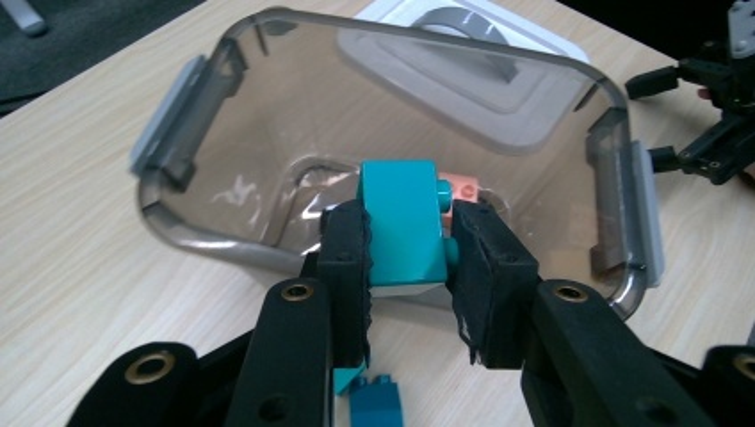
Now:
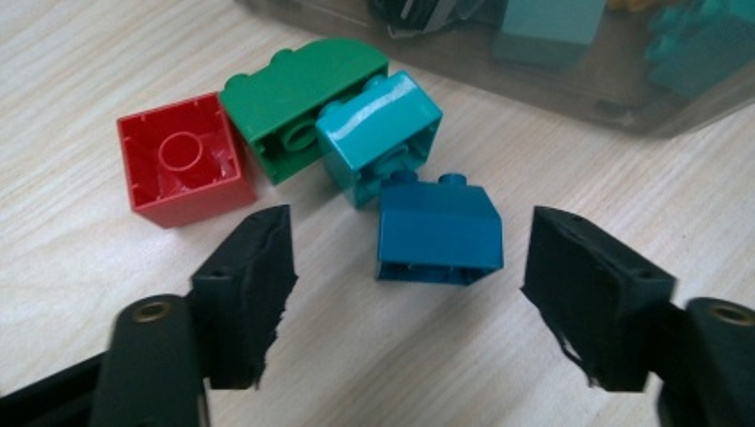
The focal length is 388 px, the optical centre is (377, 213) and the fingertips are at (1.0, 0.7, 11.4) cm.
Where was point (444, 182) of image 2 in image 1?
[378, 382]
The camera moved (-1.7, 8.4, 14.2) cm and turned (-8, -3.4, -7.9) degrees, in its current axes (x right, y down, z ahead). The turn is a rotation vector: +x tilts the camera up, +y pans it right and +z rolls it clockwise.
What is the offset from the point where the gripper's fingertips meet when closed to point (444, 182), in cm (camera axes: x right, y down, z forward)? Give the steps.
Same point in image 1: (378, 382)
Lens distortion: small
Without the rotation = (378, 382) rotated by (8, 3.4, 7.9) degrees = (382, 321)
Shift in y = 321 − 182 = 139 px
Pixels from centre = 321 − 213 = 108 px
Depth = (focal length × move down − pixels from centre × move ahead) ÷ shift = (388 × 8.4 − 108 × 14.2) ÷ 139 = (3259.2 − 1533.6) ÷ 139 = 1725.6 ÷ 139 = 12.4 cm
Right of the camera = (x − centre x) × depth ÷ focal length = (444 − 377) × 12.4 ÷ 388 = 2.1 cm
Down from the camera = (y − centre y) × depth ÷ focal length = (182 − 213) × 12.4 ÷ 388 = -1.0 cm
Offset = (right, down, depth) − fingertips = (2.1, -1.0, 12.4) − (1.0, 0.7, 11.4) = (1.1, -1.7, 1.0) cm
Between the fingers? no
